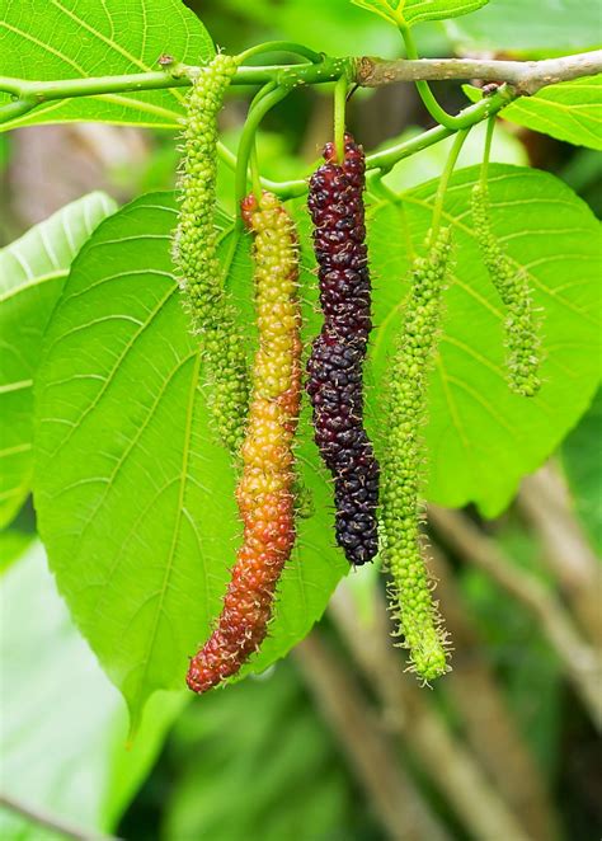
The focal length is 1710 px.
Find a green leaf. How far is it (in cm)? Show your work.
Pixel: (150, 464)
Opposite edges: (108, 220), (180, 685)
Size in the image = sqrt((180 - 108)^2 + (685 - 220)^2) = 471 px
Real size: about 9.8 cm
Depth = focal length * real size / size in the image = 1710 * 9.8 / 471 = 35.6 cm
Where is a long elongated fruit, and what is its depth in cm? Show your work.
Pixel: (263, 452)
Opposite edges: (233, 673), (274, 197)
Size in the image = sqrt((274 - 233)^2 + (673 - 197)^2) = 478 px
Real size: about 8.1 cm
Depth = focal length * real size / size in the image = 1710 * 8.1 / 478 = 29.0 cm
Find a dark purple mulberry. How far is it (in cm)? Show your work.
Pixel: (344, 348)
Opposite edges: (333, 146), (352, 562)
Size in the image = sqrt((352 - 333)^2 + (562 - 146)^2) = 416 px
Real size: about 7.0 cm
Depth = focal length * real size / size in the image = 1710 * 7.0 / 416 = 28.8 cm
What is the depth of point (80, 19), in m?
0.311
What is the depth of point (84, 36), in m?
0.309
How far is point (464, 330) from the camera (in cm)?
37.7
